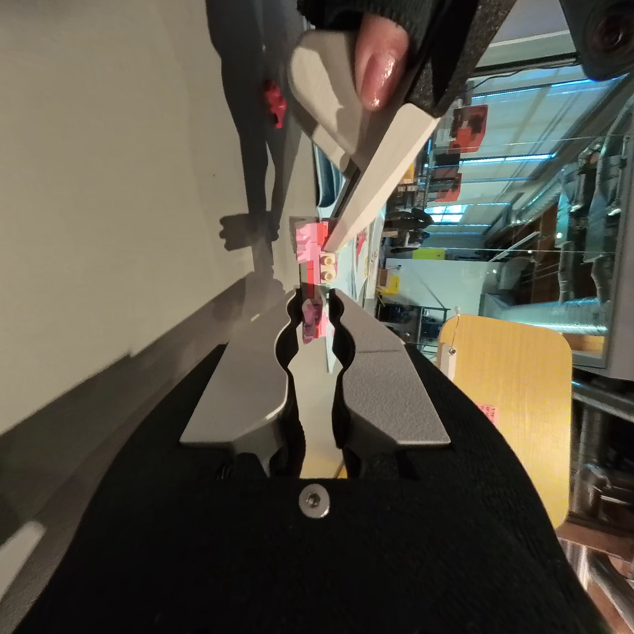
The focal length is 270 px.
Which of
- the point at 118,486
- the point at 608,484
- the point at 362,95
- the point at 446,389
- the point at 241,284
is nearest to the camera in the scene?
the point at 118,486

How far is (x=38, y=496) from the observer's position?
0.232ft

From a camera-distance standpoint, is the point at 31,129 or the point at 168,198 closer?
the point at 31,129

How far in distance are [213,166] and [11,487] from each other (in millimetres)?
122

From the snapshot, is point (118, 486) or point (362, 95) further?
point (362, 95)

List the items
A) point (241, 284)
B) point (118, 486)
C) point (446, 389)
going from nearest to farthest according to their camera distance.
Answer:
point (118, 486) < point (446, 389) < point (241, 284)

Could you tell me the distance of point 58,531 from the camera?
7.6cm

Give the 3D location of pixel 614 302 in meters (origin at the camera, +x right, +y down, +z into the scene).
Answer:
(2.478, -0.122, 2.214)

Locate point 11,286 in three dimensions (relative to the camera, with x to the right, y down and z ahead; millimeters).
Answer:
(-71, -7, 62)

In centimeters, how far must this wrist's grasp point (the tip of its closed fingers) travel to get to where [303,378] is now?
12.6

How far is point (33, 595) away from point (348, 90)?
18.6cm

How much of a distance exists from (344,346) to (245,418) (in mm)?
45

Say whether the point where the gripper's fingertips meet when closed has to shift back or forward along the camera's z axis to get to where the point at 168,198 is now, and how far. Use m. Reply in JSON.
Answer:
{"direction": "back", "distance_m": 0.057}

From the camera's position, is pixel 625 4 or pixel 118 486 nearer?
pixel 118 486

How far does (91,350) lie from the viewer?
79mm

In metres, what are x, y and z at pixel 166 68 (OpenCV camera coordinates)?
(-0.051, -0.085, 0.090)

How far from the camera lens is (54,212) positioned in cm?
6.7

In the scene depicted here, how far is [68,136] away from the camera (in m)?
0.068

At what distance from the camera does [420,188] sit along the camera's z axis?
4.513m

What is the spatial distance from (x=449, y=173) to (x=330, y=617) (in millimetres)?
5233

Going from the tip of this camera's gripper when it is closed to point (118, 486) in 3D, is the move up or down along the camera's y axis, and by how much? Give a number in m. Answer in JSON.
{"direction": "down", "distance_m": 0.049}

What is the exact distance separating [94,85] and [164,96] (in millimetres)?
24

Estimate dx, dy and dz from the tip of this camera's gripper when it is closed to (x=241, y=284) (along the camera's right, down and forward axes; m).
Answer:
(-0.040, -0.004, -0.009)

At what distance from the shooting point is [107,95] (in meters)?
0.075

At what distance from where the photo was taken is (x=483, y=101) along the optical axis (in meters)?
3.538

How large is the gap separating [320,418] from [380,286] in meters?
3.077

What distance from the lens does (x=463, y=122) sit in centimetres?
322.9
